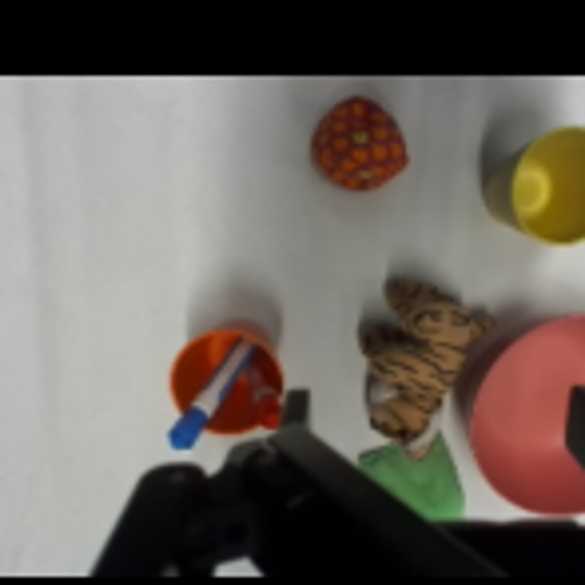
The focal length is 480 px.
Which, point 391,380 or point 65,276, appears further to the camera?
point 65,276

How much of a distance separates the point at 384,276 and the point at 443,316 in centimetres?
7.9

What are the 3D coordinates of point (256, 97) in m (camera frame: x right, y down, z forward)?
(-0.026, -0.150, 0.391)

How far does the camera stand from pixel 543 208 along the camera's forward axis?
1.282 feet

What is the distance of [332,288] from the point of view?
41.2 centimetres

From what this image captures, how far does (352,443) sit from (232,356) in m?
0.144

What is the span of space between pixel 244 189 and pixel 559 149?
24.3cm

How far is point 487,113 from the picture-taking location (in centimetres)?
38.9

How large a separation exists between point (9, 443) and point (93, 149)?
261mm

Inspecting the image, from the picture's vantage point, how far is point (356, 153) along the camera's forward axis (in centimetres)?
34.1

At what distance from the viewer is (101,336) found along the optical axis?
42.1 centimetres

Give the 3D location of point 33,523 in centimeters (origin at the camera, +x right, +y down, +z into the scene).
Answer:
(-23.3, 21.1, 44.8)

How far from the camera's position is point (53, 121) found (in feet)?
1.301

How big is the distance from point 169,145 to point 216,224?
69mm

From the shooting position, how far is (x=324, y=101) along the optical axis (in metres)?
0.390

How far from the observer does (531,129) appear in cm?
39.0

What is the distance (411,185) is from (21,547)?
1.563 ft

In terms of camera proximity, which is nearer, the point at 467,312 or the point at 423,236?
the point at 467,312

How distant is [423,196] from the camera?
1.310ft

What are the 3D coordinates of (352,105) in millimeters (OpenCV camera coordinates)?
(44, -134, 356)

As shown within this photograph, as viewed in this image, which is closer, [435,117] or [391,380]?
[391,380]
